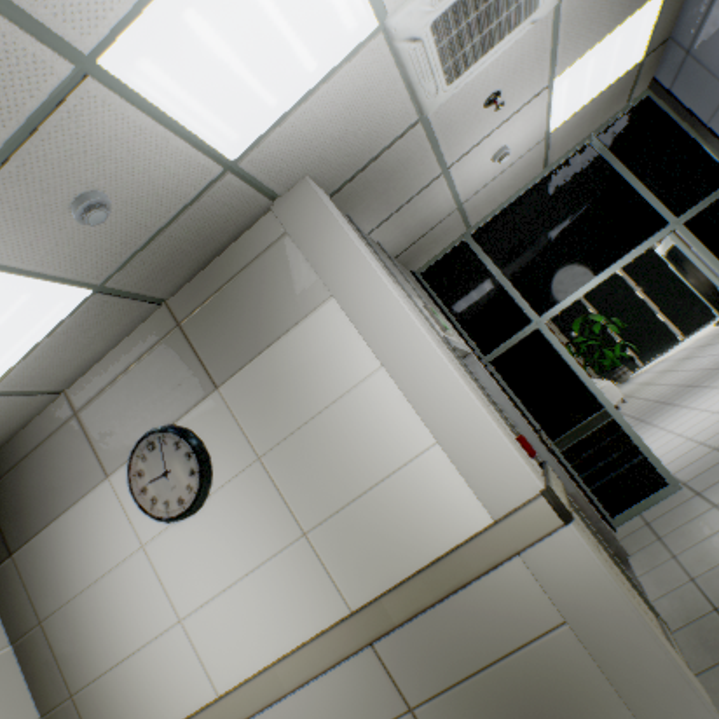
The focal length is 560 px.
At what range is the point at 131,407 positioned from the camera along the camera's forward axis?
11.7ft

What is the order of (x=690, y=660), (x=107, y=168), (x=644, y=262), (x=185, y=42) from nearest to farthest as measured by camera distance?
1. (x=185, y=42)
2. (x=107, y=168)
3. (x=690, y=660)
4. (x=644, y=262)

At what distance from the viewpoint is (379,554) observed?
310 cm

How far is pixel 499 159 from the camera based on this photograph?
4798 millimetres

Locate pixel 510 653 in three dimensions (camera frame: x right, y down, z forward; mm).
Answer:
(719, 1419, 2905)

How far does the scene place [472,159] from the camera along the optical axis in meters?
4.60

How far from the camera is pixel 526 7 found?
304 centimetres

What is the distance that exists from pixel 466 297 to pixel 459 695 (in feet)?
13.6

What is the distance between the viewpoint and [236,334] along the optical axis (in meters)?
3.38

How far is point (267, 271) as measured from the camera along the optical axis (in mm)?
3330

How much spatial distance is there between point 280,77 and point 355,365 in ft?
5.04

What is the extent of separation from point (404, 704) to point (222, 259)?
266 centimetres

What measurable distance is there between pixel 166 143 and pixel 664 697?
3.28m

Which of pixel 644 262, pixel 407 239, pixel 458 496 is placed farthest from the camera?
pixel 644 262

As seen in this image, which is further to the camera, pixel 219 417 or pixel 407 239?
pixel 407 239

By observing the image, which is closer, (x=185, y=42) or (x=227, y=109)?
(x=185, y=42)

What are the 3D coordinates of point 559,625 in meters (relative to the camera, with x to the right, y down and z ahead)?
(0.93, 1.25, 2.85)

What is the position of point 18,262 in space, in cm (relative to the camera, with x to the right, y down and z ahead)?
(-155, -44, 239)

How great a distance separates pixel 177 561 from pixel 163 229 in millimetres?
2011

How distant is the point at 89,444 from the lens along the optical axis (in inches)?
144

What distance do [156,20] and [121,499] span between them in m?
2.86

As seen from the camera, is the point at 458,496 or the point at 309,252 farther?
the point at 309,252

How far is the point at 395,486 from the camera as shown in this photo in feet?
10.1
